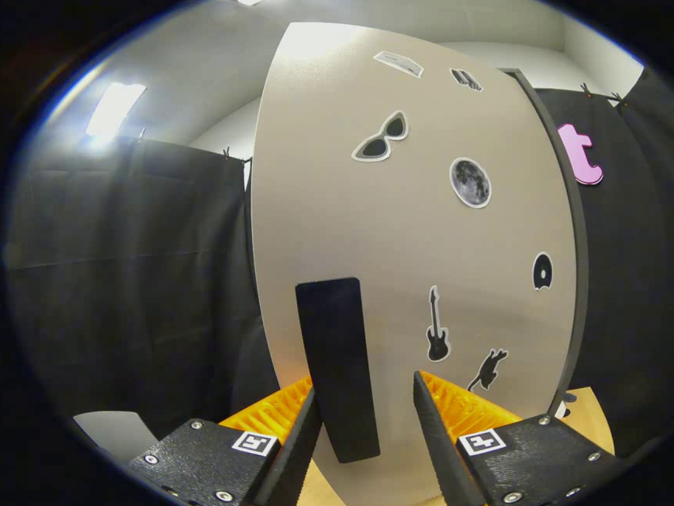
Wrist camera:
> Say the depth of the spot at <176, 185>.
~0.896 m
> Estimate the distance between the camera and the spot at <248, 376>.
~0.975 m
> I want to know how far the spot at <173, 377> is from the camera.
~0.677 m
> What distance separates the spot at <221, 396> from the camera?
~0.824 m
